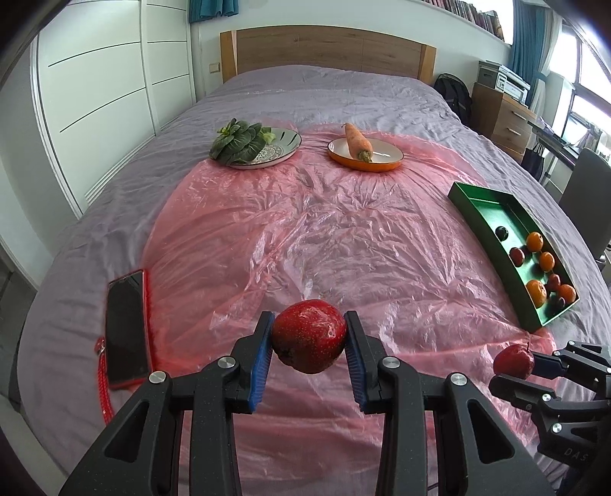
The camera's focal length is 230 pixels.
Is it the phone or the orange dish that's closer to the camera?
The phone
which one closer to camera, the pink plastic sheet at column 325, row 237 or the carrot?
The pink plastic sheet
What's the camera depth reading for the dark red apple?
Approximately 9.3 cm
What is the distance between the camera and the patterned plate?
Approximately 51.5 cm
